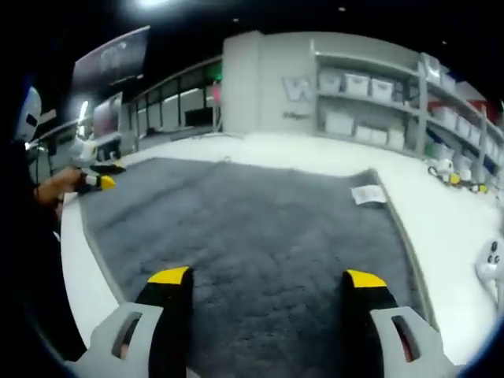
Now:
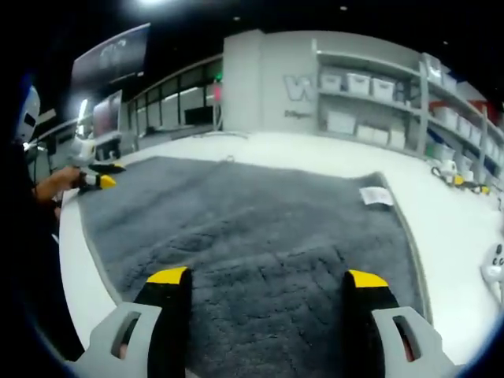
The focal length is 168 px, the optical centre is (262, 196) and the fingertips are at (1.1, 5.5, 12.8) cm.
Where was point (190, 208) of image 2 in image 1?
[188, 207]
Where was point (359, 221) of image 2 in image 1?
[352, 219]
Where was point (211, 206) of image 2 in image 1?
[208, 206]
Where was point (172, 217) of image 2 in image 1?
[170, 216]
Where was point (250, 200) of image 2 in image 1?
[245, 199]
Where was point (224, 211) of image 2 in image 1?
[221, 210]
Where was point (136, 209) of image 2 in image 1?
[135, 209]
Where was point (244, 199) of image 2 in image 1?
[240, 199]
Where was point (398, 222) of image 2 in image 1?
[391, 220]
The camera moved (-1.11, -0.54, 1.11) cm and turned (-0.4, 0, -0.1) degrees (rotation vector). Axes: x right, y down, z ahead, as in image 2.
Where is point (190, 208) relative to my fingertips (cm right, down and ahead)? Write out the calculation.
In image 1: (188, 207)
Lens distortion: small
Corrected for the turn = (188, 207) rotated by (0.4, 0, 0.1) degrees = (188, 206)
Parallax in x = 188 - 190 = -2 px, too small to triangulate
Estimated depth ≈ 20.2 cm
Right of the camera ≈ -9.3 cm
Down from the camera ≈ 1.5 cm
From the fingertips = (right, down, depth) - fingertips = (-9.3, 1.5, 20.2) - (1.1, 5.5, 12.8) = (-10.4, -4.0, 7.4) cm
Between the fingers? no
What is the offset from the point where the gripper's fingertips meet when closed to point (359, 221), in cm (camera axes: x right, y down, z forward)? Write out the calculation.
In image 1: (352, 219)
Lens distortion: too large to triangulate
Estimated depth ≈ 15.4 cm
Right of the camera ≈ 10.2 cm
Down from the camera ≈ 2.7 cm
From the fingertips = (right, down, depth) - fingertips = (10.2, 2.7, 15.4) - (1.1, 5.5, 12.8) = (9.1, -2.8, 2.6) cm
Between the fingers? no
